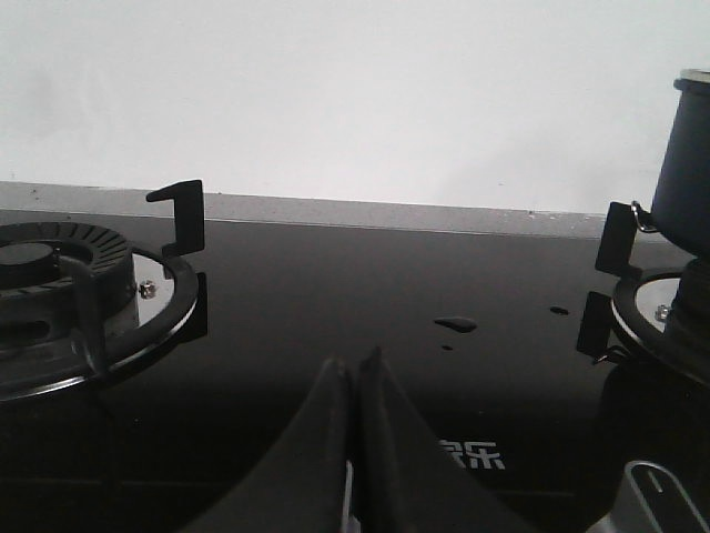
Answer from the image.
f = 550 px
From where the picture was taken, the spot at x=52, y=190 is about 530 millimetres away.
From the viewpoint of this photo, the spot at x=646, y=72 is 524 millimetres away.
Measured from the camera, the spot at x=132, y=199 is 519 millimetres away.
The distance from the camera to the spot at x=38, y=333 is 268 millimetres.
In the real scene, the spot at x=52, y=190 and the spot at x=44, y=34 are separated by 141 millimetres, point to point.
